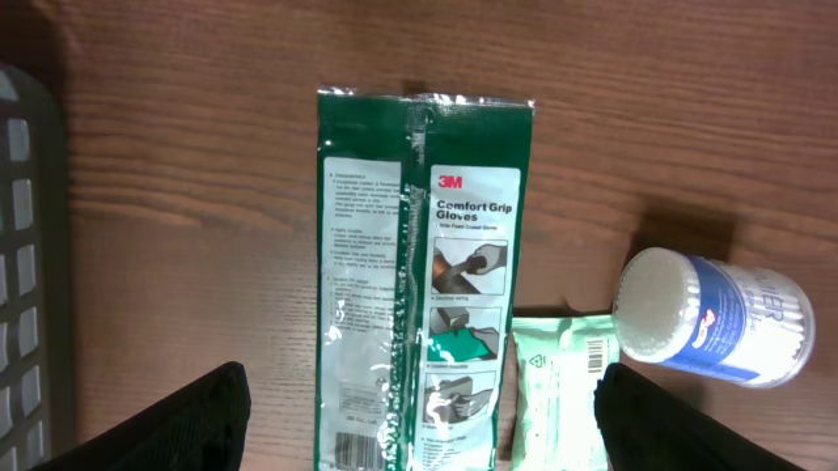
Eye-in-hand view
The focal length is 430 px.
What's the horizontal offset of the can from the tool tip in this view?
Right 16.9 centimeters

Along the approach direction, how far must the gripper still advance to reach the can?
Approx. 12.8 centimeters

Please estimate the fingertips' distance from the packet located at (423, 156).
Approx. 20.0 centimeters

